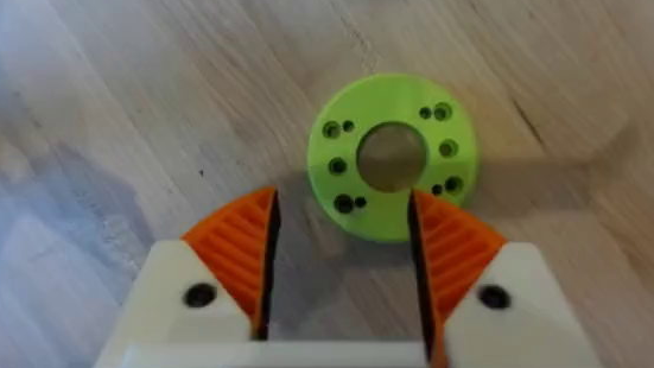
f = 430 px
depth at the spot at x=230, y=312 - 13.9cm
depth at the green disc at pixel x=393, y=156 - 23.8cm
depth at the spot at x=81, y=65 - 25.2cm
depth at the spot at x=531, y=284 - 14.9cm
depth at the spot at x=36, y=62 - 25.4cm
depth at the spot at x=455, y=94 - 23.8cm
